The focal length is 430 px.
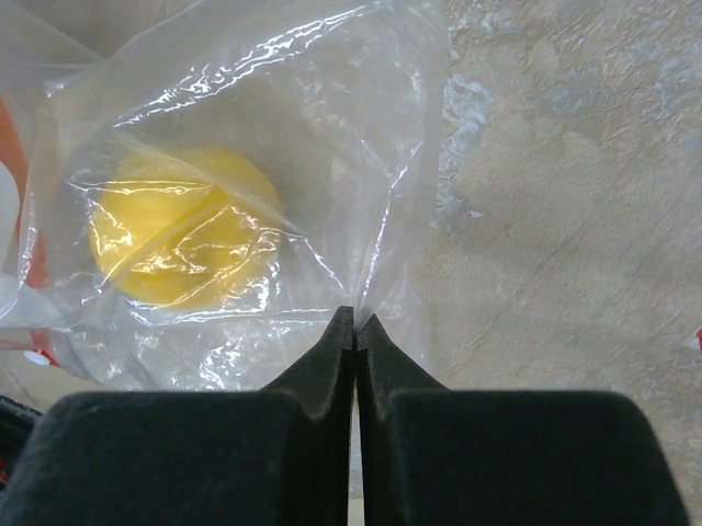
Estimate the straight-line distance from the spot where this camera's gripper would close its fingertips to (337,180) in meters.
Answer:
0.063

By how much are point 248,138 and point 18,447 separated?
486 mm

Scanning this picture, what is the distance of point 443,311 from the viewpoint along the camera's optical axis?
19.6 cm

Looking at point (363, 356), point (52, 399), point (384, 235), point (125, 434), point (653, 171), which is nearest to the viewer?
point (125, 434)

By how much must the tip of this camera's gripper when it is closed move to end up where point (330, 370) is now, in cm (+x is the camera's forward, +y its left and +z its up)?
(-6.0, 0.5, -0.5)

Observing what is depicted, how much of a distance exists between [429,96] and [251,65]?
76 mm

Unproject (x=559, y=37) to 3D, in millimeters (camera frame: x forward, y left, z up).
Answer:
(141, -67, 77)

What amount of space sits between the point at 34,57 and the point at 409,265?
9.53 inches

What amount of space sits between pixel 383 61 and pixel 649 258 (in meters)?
0.121

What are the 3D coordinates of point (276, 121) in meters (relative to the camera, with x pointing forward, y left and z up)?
(0.184, 0.035, 0.063)

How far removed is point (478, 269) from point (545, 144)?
0.182 ft

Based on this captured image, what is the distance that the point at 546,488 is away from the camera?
0.030m

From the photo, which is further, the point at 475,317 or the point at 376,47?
the point at 475,317

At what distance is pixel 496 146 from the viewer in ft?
0.529

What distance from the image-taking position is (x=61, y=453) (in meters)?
0.031

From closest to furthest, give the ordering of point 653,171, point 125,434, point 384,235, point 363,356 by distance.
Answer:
point 125,434, point 363,356, point 653,171, point 384,235

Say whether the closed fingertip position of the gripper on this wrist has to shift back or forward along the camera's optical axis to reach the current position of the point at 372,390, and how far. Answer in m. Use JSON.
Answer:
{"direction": "back", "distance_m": 0.071}

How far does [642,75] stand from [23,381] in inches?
20.58

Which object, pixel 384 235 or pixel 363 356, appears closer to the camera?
pixel 363 356

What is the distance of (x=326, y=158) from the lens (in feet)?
0.595

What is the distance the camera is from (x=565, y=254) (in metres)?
0.165

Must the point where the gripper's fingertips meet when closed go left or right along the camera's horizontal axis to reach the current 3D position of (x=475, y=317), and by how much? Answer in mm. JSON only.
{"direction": "right", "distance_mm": 53}

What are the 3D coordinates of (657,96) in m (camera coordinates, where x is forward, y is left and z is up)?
(0.136, -0.096, 0.055)

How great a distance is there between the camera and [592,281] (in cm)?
16.4

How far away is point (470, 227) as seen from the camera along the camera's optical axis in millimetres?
177

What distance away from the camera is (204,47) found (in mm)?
187
